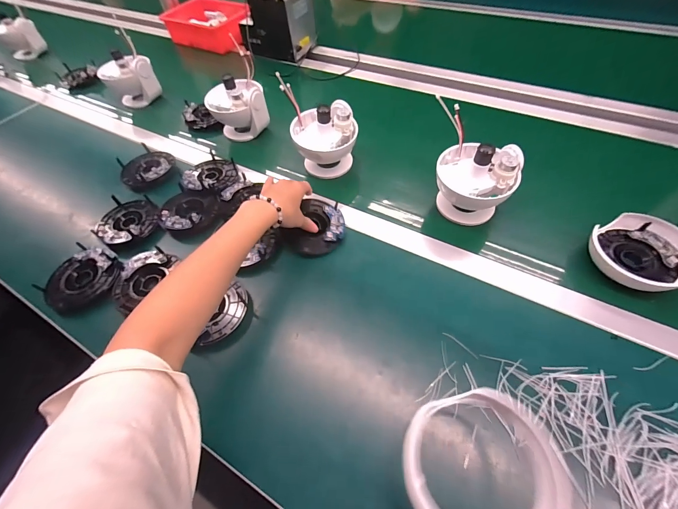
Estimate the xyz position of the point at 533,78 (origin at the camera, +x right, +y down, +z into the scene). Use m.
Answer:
(0.820, -0.743, 1.289)

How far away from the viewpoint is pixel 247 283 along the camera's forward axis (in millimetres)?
440

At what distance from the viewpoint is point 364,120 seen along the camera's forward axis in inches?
35.80

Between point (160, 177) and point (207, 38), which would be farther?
point (207, 38)

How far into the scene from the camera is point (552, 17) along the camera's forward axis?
1148mm

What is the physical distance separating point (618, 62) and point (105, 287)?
1602 millimetres

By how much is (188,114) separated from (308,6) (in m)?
0.450

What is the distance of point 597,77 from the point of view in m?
1.112

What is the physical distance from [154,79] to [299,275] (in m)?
0.684

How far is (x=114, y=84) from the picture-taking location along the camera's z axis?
0.763 m

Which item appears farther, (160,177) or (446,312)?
(160,177)

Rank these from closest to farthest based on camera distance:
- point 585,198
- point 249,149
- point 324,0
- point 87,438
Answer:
point 87,438
point 249,149
point 585,198
point 324,0

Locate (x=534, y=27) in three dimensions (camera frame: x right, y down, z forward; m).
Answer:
(0.765, -0.887, 1.193)

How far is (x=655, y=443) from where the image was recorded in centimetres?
31.2

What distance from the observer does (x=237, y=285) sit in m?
0.435

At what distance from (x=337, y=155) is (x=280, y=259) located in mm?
213

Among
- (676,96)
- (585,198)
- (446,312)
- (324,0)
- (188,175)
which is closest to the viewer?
(446,312)

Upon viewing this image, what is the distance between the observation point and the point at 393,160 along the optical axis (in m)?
0.944

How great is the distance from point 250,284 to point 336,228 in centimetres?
15.4

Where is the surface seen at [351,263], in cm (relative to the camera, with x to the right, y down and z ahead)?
(1.9, 1.4, 47.5)

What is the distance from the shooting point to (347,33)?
146.8 cm

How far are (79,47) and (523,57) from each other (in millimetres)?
1718

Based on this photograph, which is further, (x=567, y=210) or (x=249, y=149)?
(x=567, y=210)
